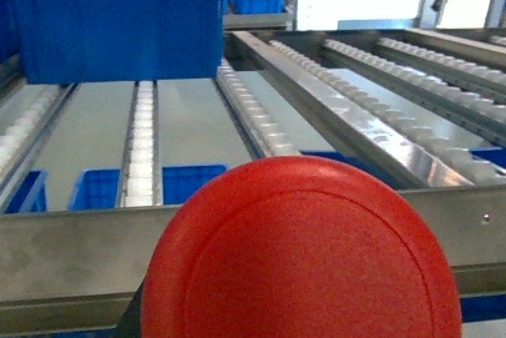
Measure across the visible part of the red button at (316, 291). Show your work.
Physical span ≈ 4.1 cm
Opposite edges: (143, 291), (455, 291)
Span in pixels = 455 - 143 = 312 px
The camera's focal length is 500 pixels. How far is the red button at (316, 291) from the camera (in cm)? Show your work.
Depth = focal length * physical span / span in pixels = 500 * 4.1 / 312 = 6.6 cm
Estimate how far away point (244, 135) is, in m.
0.646
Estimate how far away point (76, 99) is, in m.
0.815
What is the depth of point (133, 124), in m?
0.623
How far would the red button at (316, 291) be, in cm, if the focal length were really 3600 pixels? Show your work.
Depth = focal length * physical span / span in pixels = 3600 * 4.1 / 312 = 47.3 cm
